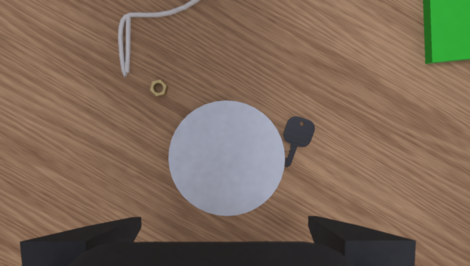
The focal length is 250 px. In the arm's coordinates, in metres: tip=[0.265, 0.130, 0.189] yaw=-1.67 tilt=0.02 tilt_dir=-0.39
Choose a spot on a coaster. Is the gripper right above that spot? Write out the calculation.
Coaster: pixel (226, 158)
Going straight down, the gripper lands at: (231, 175)
Offset right in the picture ~ -0.004 m
Offset up in the picture ~ 0.016 m
Picture right, in the arm's axes = (cos(yaw), sin(yaw)) = (cos(-1.67), sin(-1.67)) = (-0.099, -0.995)
Picture up, in the arm's axes = (-sin(yaw), cos(yaw)) = (0.995, -0.099)
Move = offset right * picture right + offset up * picture up = -0.004 * (-0.099, -0.995) + 0.016 * (0.995, -0.099) = (0.016, 0.002) m
Goal = tip + move = (0.265, 0.130) + (0.016, 0.002) = (0.281, 0.132) m
Distance to move = sqrt(0.016**2 + 0.002**2) = 0.016 m
Lined up (within 0.02 m)? 0.016 < 0.02, so yes
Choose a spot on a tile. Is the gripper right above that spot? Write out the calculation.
Tile: pixel (446, 30)
Going straight down, the gripper lands at: (231, 175)
Offset right in the picture ~ 0.180 m
Offset up in the picture ~ 0.119 m
Picture right, in the arm's axes = (cos(yaw), sin(yaw)) = (cos(-1.67), sin(-1.67)) = (-0.099, -0.995)
Picture up, in the arm's axes = (-sin(yaw), cos(yaw)) = (0.995, -0.099)
Move = offset right * picture right + offset up * picture up = 0.180 * (-0.099, -0.995) + 0.119 * (0.995, -0.099) = (0.101, -0.191) m
Goal = tip + move = (0.265, 0.130) + (0.101, -0.191) = (0.366, -0.061) m
Distance to move = sqrt(0.101**2 + (-0.191)**2) = 0.216 m
Lined up (within 0.02 m)? 0.216 >= 0.02, so no
